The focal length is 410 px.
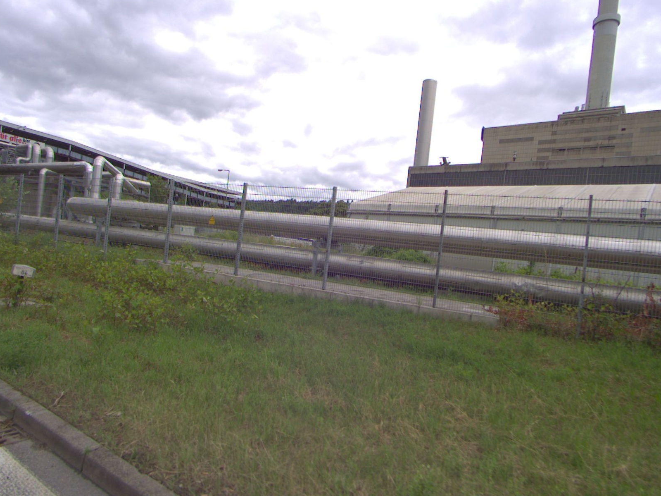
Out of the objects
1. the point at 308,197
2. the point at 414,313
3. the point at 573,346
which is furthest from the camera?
the point at 308,197

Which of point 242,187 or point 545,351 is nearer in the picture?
point 545,351

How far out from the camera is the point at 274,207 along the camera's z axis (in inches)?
388

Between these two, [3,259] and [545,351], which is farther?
[3,259]

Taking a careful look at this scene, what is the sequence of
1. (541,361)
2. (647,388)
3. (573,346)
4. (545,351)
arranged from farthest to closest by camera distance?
(573,346) → (545,351) → (541,361) → (647,388)

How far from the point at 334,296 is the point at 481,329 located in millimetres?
3197

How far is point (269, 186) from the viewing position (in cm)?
1009

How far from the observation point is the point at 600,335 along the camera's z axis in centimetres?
688

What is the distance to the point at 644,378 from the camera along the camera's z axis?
5.39 m

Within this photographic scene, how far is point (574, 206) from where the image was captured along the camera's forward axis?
24421 mm

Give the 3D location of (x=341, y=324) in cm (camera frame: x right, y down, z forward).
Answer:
(20, 129, 716)

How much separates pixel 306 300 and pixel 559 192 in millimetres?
28204

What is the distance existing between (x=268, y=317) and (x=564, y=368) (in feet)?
15.2

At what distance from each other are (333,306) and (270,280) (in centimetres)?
252

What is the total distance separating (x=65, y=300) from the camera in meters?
6.34

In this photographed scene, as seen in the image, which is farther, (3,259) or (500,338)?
(3,259)

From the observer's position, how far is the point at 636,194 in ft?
87.2

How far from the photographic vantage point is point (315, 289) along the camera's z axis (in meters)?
9.27

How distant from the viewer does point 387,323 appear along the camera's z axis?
291 inches

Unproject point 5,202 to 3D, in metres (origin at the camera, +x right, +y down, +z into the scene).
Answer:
(-12.10, -1.61, 15.34)

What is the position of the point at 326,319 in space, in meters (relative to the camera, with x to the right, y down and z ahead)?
(-0.06, 1.27, 7.47)

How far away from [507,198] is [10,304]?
30.3 metres

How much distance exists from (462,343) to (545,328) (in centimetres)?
246
